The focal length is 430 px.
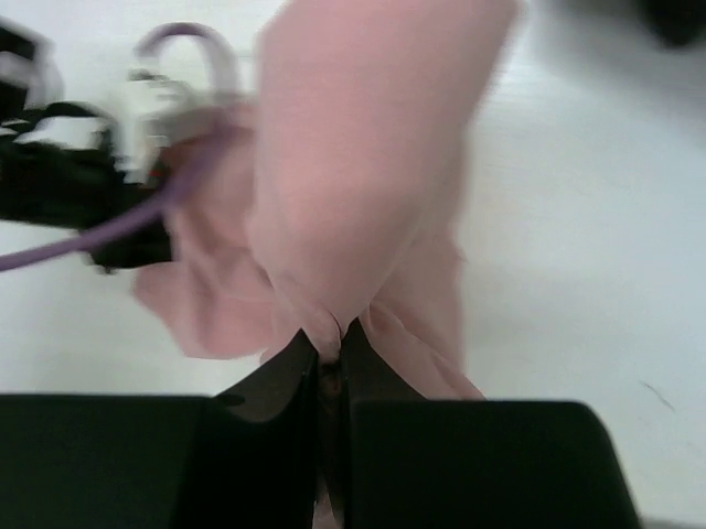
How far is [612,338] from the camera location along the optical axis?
38.8cm

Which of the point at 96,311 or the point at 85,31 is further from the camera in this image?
the point at 96,311

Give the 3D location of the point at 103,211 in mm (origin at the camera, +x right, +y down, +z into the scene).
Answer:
(-187, -45, 321)

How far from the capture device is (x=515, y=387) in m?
0.415

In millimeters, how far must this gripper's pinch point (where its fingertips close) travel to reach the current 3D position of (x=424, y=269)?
221

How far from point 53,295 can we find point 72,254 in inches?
2.32

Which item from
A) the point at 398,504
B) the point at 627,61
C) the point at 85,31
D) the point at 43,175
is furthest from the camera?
the point at 85,31

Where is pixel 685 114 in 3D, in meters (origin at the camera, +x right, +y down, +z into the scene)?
(0.260, -0.123, 0.334)

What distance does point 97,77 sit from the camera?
0.401 metres

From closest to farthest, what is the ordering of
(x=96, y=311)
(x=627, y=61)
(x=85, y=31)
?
(x=627, y=61) → (x=85, y=31) → (x=96, y=311)

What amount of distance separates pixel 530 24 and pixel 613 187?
148mm

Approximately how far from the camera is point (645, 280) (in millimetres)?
370

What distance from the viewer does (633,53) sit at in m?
0.329

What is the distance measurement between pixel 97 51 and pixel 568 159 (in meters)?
0.431

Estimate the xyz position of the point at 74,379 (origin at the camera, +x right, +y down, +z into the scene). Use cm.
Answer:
(-32.8, 12.8, 50.2)

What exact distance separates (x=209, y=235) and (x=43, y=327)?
258mm

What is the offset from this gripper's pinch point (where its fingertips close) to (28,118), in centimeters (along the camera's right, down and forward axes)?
(-20.9, -11.8, 13.3)

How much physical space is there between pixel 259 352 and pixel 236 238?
0.119 m

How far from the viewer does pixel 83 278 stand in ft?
1.517

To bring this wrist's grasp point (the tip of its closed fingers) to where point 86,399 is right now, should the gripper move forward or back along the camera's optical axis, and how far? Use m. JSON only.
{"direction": "back", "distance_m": 0.116}

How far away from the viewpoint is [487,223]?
1.245 ft

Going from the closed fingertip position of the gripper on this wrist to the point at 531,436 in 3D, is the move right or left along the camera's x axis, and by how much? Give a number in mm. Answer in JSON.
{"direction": "right", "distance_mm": 19}

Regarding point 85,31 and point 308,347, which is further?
point 85,31

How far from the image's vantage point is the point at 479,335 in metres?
0.407

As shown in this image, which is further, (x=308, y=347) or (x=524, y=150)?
(x=524, y=150)

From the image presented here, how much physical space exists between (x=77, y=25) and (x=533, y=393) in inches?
21.56

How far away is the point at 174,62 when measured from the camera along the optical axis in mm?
387
